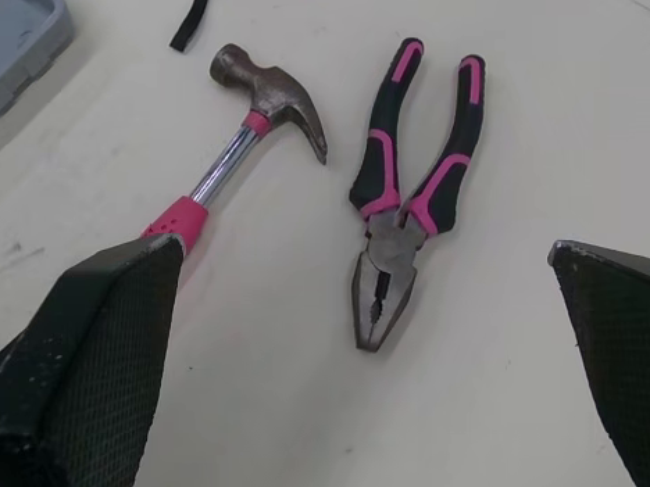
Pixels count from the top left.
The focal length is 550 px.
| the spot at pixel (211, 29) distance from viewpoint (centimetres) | 27.1 |
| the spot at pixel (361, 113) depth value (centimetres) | 25.9 |
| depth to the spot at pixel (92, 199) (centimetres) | 24.5 |
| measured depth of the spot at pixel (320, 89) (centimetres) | 26.3 |
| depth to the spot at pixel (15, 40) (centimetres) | 25.7 |
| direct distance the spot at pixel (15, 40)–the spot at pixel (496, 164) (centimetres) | 23.8 |
